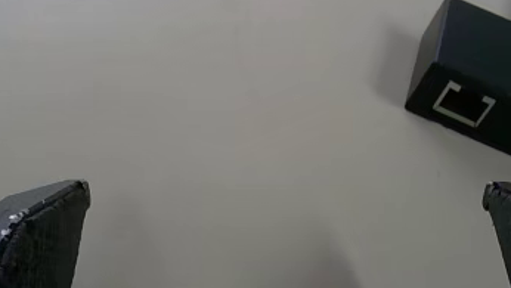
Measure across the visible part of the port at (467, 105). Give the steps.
True span ≈ 1.4 cm
Opposite edges: (441, 94), (486, 114)
Span in the image = sqrt((486 - 441)^2 + (114 - 94)^2) = 49 px
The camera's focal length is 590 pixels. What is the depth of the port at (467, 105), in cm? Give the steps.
Depth = focal length * true span / span in the image = 590 * 1.4 / 49 = 16.9 cm
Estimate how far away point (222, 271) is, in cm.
12.2
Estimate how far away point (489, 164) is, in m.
0.174
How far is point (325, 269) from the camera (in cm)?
13.0
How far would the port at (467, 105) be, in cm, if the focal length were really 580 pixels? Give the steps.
Depth = focal length * true span / span in the image = 580 * 1.4 / 49 = 16.6 cm
